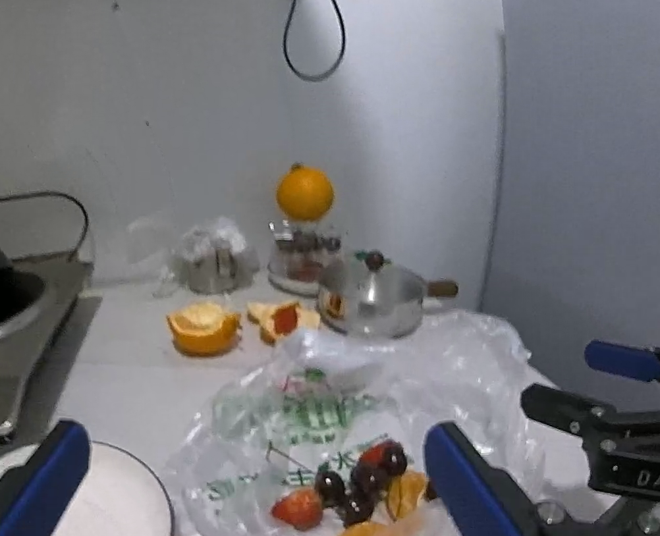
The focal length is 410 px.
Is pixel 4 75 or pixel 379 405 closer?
pixel 379 405

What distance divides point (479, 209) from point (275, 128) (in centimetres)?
56.6

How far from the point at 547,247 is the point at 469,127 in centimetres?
40.5

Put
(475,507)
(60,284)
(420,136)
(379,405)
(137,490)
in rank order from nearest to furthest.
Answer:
(475,507)
(137,490)
(379,405)
(60,284)
(420,136)

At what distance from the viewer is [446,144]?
0.901 m

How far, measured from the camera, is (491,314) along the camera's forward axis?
31.04 inches

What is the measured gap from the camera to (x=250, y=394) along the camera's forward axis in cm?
34.3

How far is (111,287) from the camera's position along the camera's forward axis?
673mm

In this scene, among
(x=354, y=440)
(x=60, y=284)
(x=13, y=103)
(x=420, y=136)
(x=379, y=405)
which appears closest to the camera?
(x=354, y=440)

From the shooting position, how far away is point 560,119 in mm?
577

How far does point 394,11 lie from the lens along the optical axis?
0.755 meters

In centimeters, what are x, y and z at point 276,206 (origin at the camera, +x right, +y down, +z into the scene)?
(-10.3, -12.2, 78.2)

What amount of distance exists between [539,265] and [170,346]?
0.629m

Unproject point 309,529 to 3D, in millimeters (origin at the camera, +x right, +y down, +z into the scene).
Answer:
(-8, 195, 257)

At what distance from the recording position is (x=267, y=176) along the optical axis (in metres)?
0.757

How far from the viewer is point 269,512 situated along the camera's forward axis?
26.2 cm

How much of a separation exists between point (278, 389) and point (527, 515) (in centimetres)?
31.6

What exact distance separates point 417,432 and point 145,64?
707mm

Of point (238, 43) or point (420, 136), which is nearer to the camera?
point (238, 43)

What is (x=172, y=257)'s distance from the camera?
666 millimetres

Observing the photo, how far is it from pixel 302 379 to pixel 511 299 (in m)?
0.533

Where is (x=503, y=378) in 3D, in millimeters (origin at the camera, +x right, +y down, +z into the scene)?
(173, 101, 357)

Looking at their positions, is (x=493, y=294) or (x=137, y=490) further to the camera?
(x=493, y=294)
